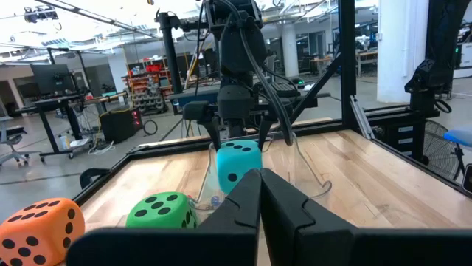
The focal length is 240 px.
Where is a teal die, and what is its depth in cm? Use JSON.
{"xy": [238, 154], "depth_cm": 41.2}
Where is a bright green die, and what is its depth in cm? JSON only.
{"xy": [163, 210], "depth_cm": 31.8}
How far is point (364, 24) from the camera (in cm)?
463.7
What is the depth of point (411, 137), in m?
0.763
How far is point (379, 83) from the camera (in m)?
3.962
